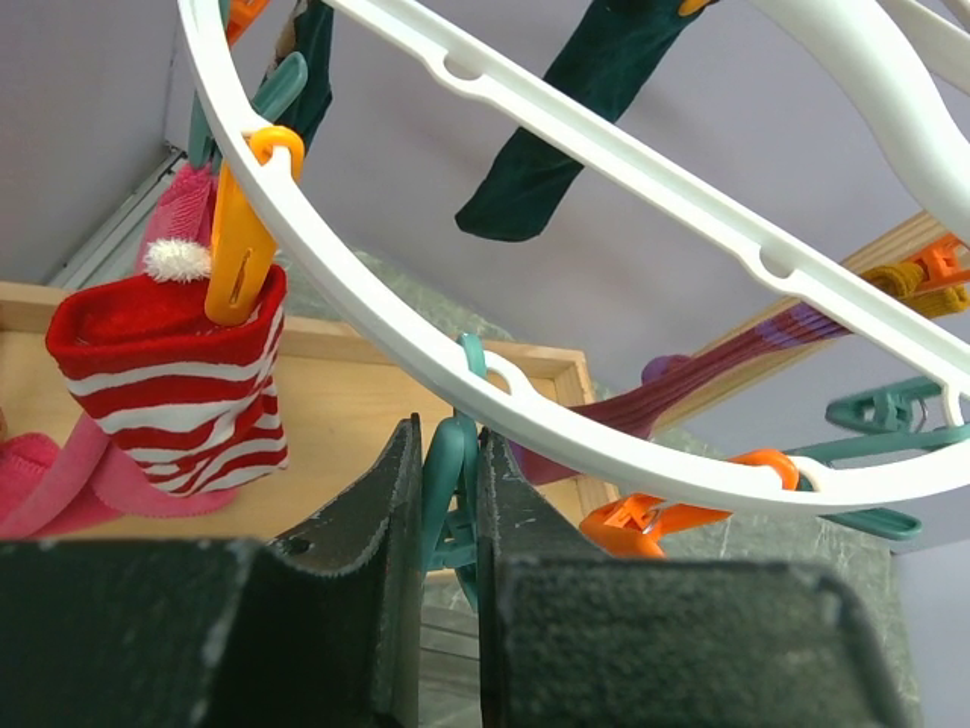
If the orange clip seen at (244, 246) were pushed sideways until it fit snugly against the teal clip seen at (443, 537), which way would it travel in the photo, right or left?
right

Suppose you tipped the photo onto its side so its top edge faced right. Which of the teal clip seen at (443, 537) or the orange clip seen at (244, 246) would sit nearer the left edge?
the teal clip

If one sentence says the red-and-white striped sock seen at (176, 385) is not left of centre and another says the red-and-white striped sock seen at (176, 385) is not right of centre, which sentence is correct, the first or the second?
the second

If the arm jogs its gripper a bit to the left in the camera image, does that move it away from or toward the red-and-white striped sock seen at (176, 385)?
toward

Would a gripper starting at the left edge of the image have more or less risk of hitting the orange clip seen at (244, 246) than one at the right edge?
more

